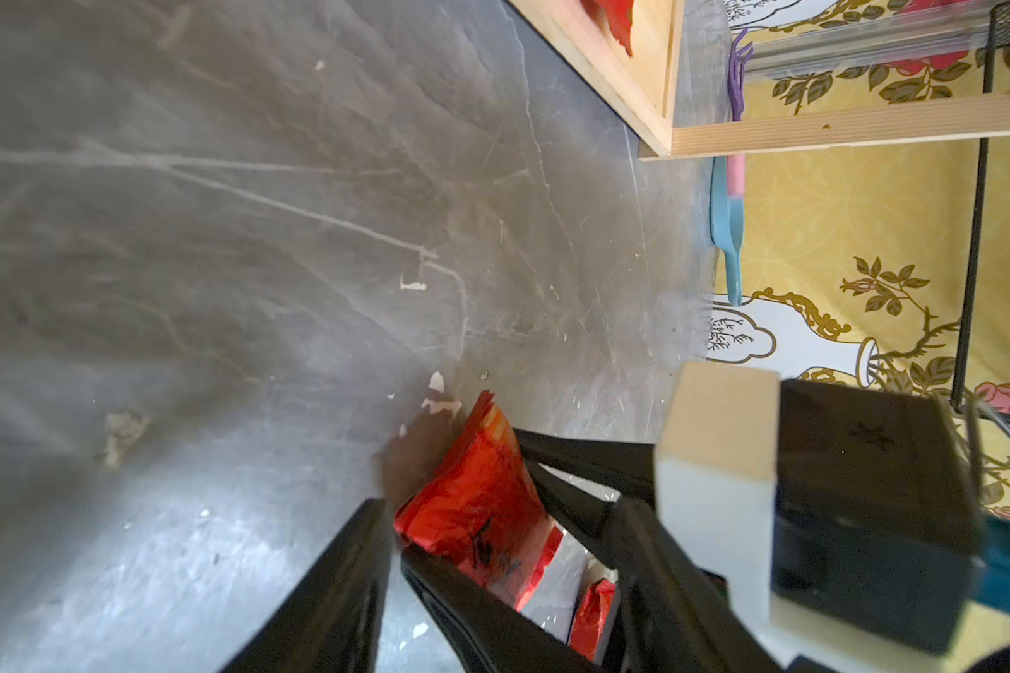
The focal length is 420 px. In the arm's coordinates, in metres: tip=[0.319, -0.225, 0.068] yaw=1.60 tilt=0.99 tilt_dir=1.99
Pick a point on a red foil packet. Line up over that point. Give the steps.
Red foil packet: at (478, 518)
Where the gripper would land: (330, 439)
Error right in the picture ≈ 0.038 m
Error up in the picture ≈ -0.035 m
Picture right, in the arm's axes = (cos(yaw), sin(yaw)) = (cos(1.60), sin(1.60)) = (-0.029, 1.000)
Picture up, in the arm's axes = (-sin(yaw), cos(yaw)) = (-1.000, -0.029)
Move = error right × picture right + error up × picture up = 0.038 × (-0.029, 1.000) + (-0.035) × (-1.000, -0.029) = (0.034, 0.039) m
Target = tip + move = (0.319, -0.225) + (0.034, 0.039) = (0.353, -0.186) m
Length of the move = √(0.034² + 0.039²) = 0.052 m
Lined up before moving (within 0.02 m)? 0.052 ≥ 0.02, so no
